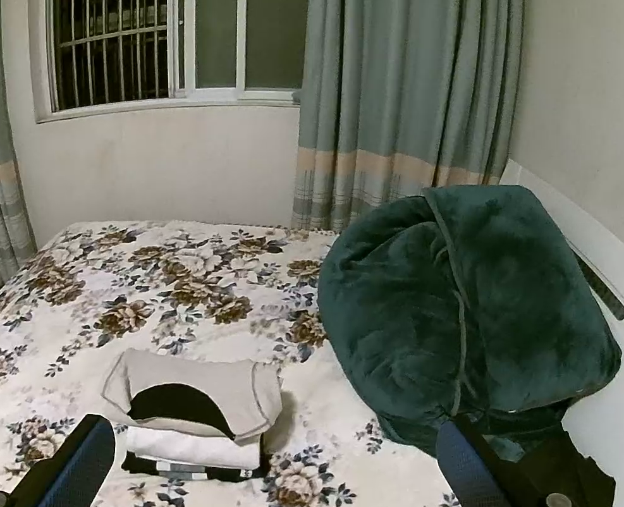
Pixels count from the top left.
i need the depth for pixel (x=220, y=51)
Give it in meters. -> 1.40 meters
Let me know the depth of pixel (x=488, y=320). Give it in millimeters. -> 777 millimeters
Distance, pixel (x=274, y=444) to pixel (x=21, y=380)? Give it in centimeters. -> 61 centimeters
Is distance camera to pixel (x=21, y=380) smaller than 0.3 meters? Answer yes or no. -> no
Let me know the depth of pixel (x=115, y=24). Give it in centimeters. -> 138 centimeters
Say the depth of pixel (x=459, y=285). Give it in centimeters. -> 84 centimeters
